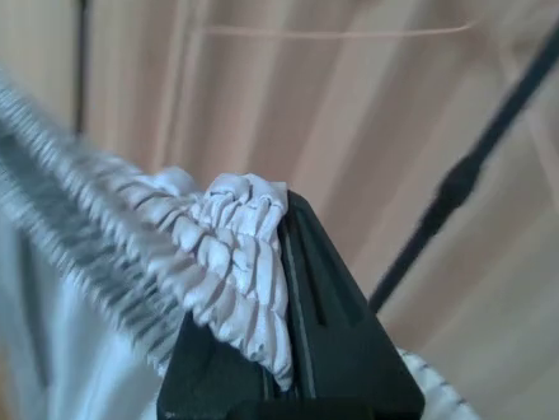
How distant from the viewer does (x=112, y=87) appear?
93.8cm

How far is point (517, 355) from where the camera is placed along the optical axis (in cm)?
81.4

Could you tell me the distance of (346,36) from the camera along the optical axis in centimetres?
67.4

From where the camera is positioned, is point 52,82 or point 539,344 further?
point 52,82

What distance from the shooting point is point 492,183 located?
2.248 ft

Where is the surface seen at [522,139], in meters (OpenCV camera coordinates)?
(0.347, -0.101, 0.637)

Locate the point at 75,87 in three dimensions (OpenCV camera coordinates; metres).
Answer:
(-0.523, -0.316, 1.018)

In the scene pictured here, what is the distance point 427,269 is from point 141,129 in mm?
690

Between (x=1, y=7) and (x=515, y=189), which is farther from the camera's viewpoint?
(x=1, y=7)

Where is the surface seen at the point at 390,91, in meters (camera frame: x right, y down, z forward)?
(0.176, -0.190, 0.691)

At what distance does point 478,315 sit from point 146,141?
0.796 m

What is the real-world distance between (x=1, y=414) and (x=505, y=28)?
1.134 meters

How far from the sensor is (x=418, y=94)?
2.207 ft

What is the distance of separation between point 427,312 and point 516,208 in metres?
0.275

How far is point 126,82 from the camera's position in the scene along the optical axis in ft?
2.981

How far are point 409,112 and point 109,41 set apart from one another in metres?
0.651

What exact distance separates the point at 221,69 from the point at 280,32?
0.138 metres

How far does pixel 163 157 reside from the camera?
99.9 cm

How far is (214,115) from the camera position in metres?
0.851

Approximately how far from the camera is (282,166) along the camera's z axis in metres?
0.829

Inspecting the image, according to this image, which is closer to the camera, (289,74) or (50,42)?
(289,74)
